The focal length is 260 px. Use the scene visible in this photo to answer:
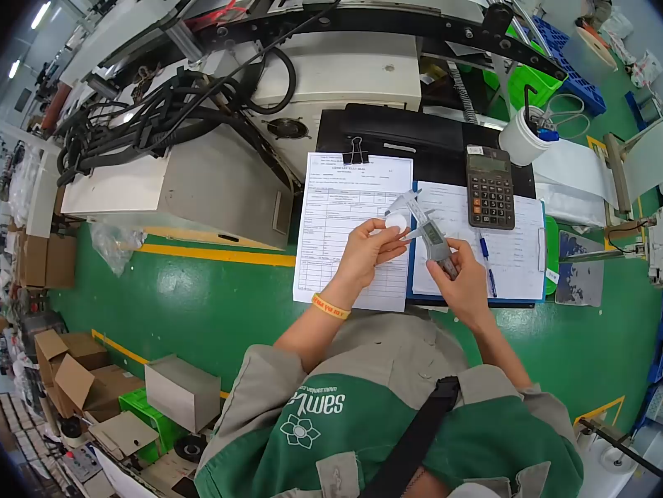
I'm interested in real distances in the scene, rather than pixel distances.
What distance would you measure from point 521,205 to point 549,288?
62.6 centimetres

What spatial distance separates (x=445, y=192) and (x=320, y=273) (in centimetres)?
29.0

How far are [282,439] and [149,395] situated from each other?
1.61 m

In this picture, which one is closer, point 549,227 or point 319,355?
point 319,355

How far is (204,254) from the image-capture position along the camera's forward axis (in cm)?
137.4

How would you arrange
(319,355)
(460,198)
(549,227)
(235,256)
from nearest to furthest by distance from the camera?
(319,355)
(460,198)
(549,227)
(235,256)

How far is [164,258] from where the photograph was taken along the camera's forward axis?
1504 mm

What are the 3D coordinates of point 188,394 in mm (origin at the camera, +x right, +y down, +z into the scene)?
(-714, 711, 964)

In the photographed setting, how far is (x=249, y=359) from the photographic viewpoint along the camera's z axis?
0.30 m

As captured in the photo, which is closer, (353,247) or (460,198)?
(353,247)

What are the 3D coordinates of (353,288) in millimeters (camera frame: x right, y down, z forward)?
(30, 53, 343)

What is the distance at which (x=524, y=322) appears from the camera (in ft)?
3.61

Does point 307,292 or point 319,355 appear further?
point 307,292

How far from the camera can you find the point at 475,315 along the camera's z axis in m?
0.31

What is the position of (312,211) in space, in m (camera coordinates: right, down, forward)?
(-0.036, -0.071, 0.489)

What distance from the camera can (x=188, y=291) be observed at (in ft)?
4.65

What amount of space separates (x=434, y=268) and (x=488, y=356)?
158 millimetres

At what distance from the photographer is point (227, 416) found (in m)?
0.19

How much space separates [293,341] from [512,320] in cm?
133.5

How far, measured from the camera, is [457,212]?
0.45m

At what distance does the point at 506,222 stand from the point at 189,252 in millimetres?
1586

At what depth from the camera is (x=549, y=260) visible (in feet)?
2.39

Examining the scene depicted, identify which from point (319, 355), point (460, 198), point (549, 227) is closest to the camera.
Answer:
point (319, 355)
